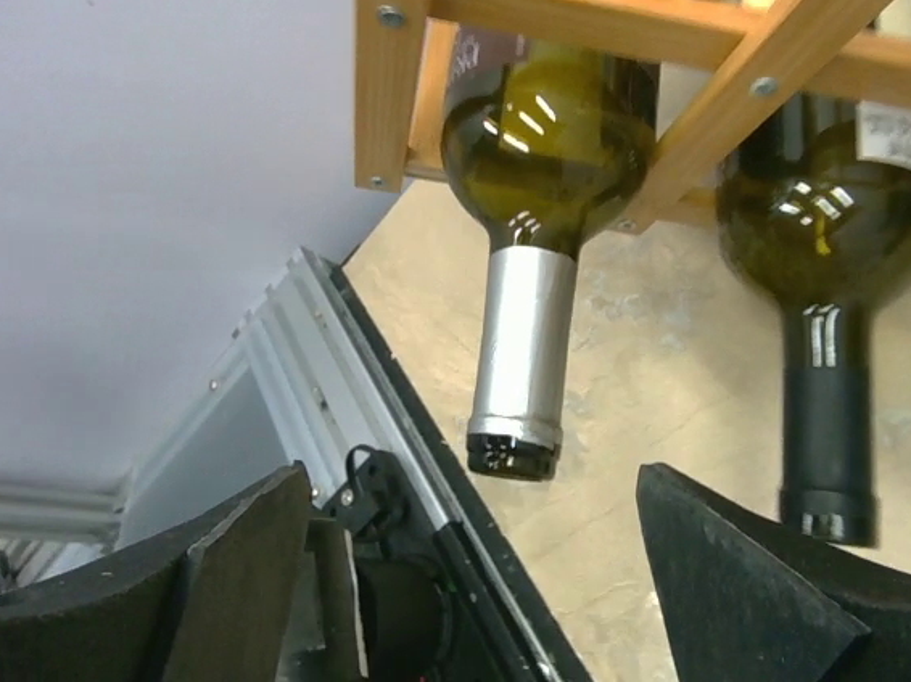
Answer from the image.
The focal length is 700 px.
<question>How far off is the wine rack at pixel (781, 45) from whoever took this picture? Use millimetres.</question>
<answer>~178 mm</answer>
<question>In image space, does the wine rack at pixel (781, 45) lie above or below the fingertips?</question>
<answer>above</answer>
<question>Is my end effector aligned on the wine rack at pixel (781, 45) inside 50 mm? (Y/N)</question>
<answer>N</answer>
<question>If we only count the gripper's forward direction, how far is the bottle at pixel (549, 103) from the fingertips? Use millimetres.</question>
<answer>~119 mm</answer>
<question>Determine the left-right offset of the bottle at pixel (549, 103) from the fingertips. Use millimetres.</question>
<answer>24 mm to the right</answer>
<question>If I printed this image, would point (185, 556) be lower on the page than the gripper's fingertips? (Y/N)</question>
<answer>Y</answer>
